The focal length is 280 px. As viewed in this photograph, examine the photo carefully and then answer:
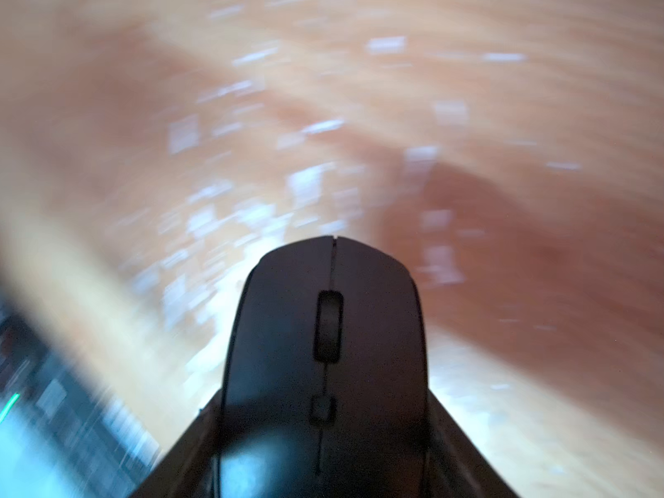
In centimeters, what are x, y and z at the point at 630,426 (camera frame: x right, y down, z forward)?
(11.6, 6.4, 11.4)

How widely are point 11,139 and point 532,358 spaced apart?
18.79 inches

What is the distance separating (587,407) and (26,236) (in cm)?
46.9

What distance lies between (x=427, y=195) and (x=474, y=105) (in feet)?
0.130

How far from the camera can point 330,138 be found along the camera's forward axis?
0.485ft

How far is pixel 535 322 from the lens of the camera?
0.400 ft

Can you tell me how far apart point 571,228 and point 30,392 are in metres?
0.511

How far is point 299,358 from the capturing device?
7.5cm

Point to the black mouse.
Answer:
(329,301)

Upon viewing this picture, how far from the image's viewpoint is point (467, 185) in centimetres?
12.6

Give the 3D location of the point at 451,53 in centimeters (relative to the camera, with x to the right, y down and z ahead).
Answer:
(5.3, -8.0, 12.3)

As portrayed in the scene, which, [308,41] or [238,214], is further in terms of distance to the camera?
[238,214]

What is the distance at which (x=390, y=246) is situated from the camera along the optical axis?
0.464 ft

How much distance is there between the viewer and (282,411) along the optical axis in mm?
71

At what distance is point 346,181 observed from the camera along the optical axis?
0.147 metres

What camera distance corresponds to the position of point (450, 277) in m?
0.132

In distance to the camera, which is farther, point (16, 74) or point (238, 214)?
point (16, 74)

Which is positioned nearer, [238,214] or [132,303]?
[238,214]
